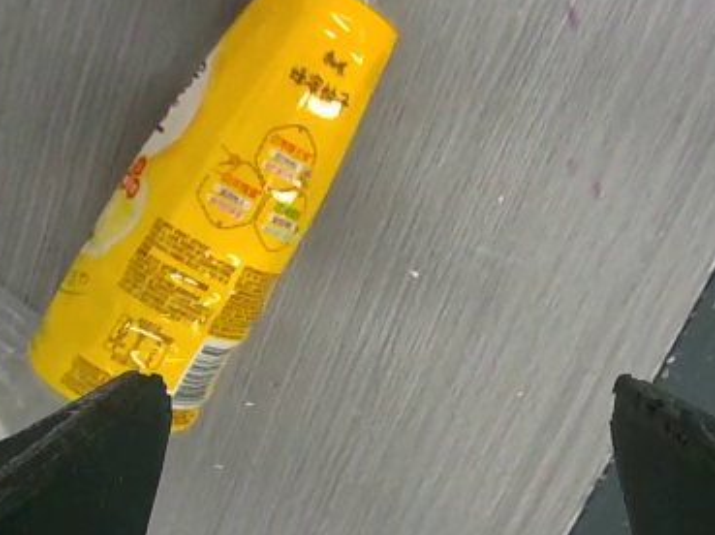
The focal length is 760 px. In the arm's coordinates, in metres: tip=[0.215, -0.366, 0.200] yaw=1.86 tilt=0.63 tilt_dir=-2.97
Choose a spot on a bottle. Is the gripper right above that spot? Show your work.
Bottle: at (204, 221)
Where the gripper would land: (355, 231)
Error right in the image: about -0.052 m
Error up in the image: about 0.014 m
Image right, in the arm's axes = (cos(yaw), sin(yaw)) = (cos(1.86), sin(1.86)) = (-0.285, 0.958)
Image up, in the arm's axes = (-sin(yaw), cos(yaw)) = (-0.958, -0.285)
Move = error right * image right + error up * image up = -0.052 * (-0.285, 0.958) + 0.014 * (-0.958, -0.285) = (0.001, -0.054) m
New position = tip + move = (0.215, -0.366) + (0.001, -0.054) = (0.216, -0.420) m
Distance to move = sqrt(0.001^2 + (-0.054)^2) = 0.054 m
Lined up (within 0.02 m)? 0.054 >= 0.02, so no
